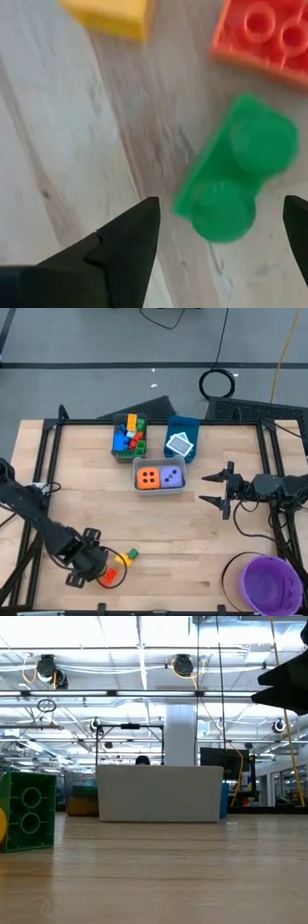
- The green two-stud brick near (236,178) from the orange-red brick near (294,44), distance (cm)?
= 6.1
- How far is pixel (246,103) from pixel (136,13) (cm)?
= 5.7
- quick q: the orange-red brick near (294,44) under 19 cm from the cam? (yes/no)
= yes
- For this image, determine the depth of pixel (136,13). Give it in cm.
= 10.2
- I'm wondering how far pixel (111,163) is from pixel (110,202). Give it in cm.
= 2.1
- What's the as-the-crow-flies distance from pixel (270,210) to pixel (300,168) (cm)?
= 2.8
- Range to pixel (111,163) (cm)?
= 14.7
